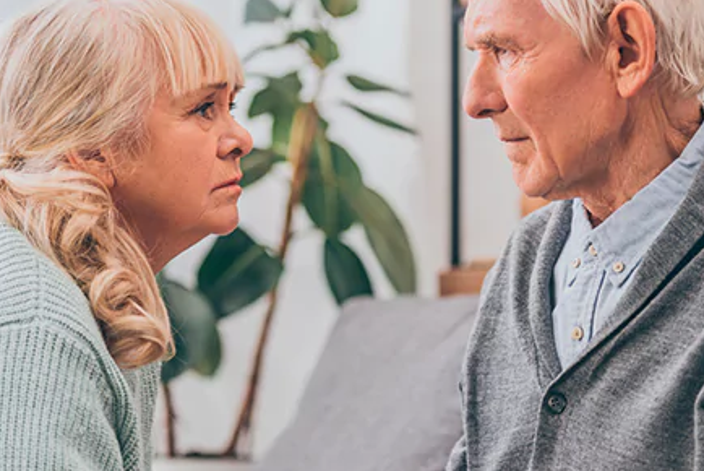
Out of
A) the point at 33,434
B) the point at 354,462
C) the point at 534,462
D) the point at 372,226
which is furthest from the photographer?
the point at 372,226

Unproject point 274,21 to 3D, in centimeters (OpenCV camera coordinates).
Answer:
(-17, -47, 330)

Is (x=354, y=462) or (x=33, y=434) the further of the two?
(x=354, y=462)

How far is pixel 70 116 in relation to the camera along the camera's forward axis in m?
1.46

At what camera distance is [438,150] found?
12.4 ft

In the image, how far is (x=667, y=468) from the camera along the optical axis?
134 cm

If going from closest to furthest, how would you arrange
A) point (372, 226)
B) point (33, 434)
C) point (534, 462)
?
point (33, 434)
point (534, 462)
point (372, 226)

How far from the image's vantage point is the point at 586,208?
1.61 metres

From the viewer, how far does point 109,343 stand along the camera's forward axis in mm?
1363

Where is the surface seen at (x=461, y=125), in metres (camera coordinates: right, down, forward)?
(0.27, -0.27, 3.70)

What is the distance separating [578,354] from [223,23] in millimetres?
2327

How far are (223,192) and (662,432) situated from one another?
1.76 feet

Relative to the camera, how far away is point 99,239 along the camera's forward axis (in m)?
1.40

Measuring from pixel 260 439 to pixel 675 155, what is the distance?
2.26m

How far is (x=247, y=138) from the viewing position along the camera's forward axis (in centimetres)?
161

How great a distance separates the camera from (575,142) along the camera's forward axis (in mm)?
1527

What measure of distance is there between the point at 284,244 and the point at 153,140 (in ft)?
5.85

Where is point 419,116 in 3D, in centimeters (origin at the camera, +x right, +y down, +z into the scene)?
(17, -31, 382)

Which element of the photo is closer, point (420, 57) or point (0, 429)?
point (0, 429)

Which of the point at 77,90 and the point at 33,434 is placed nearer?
the point at 33,434

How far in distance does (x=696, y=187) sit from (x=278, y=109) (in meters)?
1.93

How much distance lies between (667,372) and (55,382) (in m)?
0.55

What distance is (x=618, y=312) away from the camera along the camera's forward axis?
139cm
